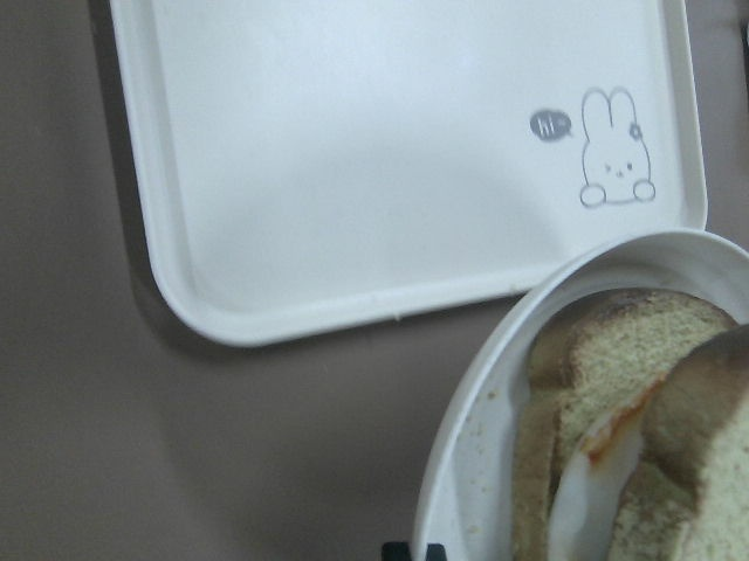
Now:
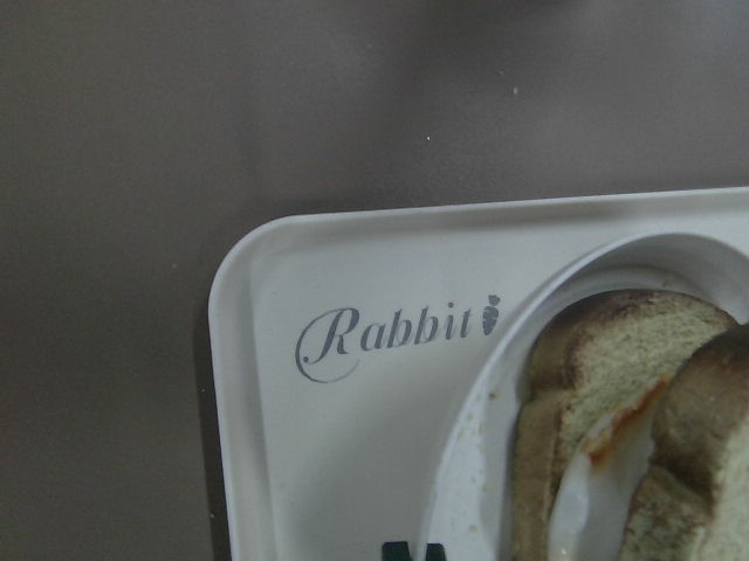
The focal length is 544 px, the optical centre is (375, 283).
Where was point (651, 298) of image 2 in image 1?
moved
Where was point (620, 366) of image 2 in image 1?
moved
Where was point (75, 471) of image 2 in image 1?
out of view
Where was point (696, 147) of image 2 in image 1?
out of view
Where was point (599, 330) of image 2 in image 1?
moved
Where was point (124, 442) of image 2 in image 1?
out of view
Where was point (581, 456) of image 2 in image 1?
moved
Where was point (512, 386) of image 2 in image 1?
moved
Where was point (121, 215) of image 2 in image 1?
out of view
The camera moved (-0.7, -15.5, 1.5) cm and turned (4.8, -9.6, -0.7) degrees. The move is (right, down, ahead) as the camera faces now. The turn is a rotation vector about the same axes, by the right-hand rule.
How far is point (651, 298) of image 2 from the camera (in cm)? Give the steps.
In image 1: it moved, so can't triangulate
Depth: about 18.0 cm
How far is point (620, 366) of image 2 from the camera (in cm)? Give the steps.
In image 1: it moved, so can't triangulate
Depth: about 17.0 cm
